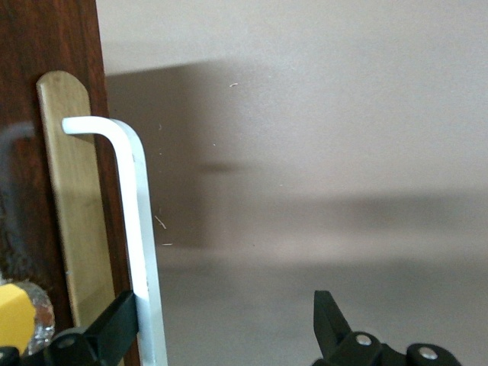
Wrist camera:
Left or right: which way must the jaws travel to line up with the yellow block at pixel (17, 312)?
left

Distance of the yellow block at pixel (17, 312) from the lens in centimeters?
about 12.4 centimetres

